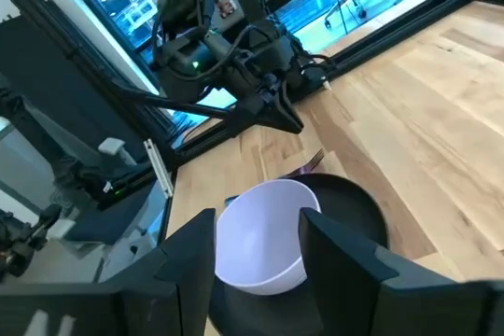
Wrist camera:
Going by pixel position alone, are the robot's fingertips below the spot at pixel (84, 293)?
no
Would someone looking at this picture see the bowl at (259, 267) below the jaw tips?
yes
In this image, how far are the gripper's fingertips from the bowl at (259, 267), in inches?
12.0 inches
